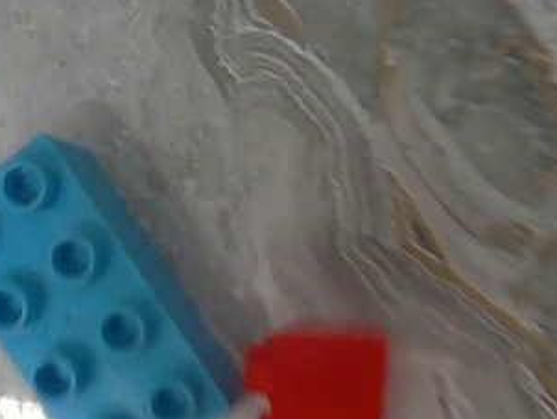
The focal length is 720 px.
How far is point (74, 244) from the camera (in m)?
0.135
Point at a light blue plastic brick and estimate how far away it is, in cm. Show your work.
Pixel: (74, 292)
Endpoints: (11, 357), (159, 256)
Size in the image = √((159 - 11)² + (357 - 256)²) = 179 px
Physical size ≈ 3.4 cm
Depth = focal length · physical size / size in the image = 720 · 3.4 / 179 = 13.7 cm
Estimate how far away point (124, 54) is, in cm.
15.1
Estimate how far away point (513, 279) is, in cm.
14.7
